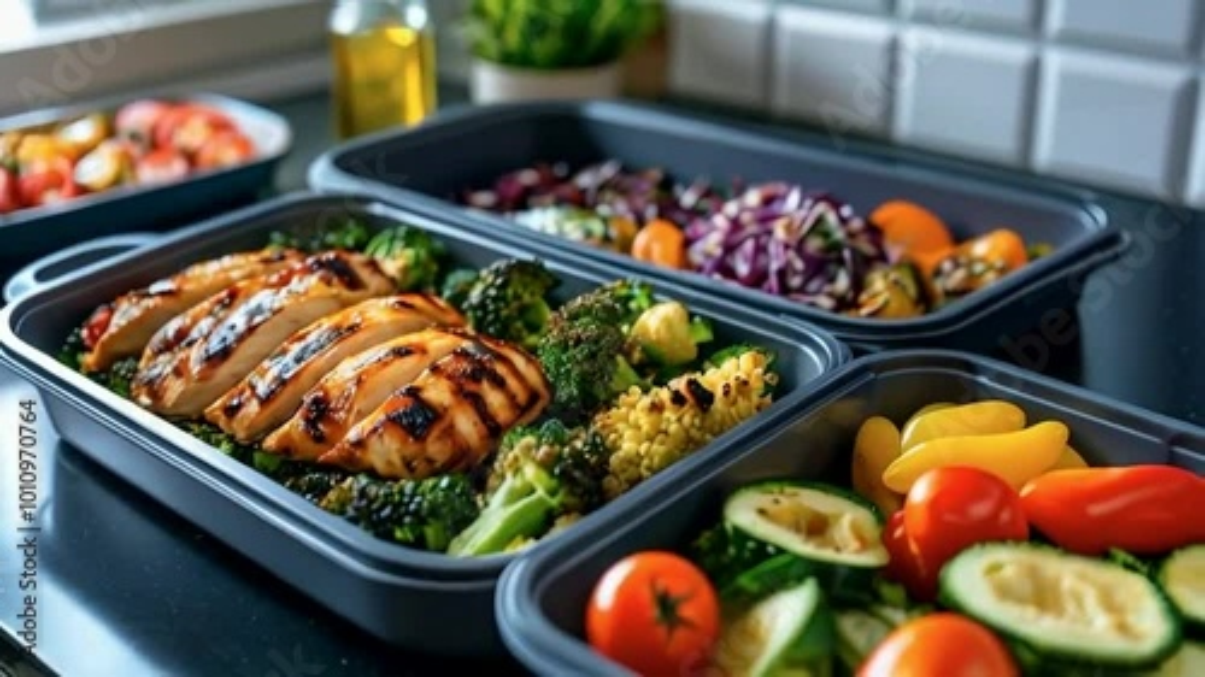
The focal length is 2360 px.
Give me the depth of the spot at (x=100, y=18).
1.254 metres.
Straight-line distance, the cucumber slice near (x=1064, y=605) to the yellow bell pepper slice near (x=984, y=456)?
0.084 metres.
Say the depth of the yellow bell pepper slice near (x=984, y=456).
0.747 metres.
